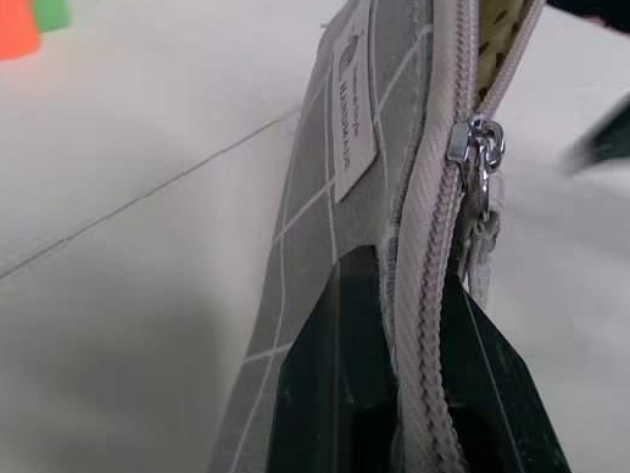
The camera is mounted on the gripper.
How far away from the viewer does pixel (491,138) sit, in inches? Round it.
Maybe 3 inches.
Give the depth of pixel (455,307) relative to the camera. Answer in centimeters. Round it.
I'd say 7 centimeters.
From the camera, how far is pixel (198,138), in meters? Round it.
I'd estimate 0.28 meters.
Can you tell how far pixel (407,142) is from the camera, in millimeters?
83 millimeters.
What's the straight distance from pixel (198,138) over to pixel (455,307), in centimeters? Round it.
I'd say 23 centimeters.
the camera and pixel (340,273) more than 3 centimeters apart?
yes
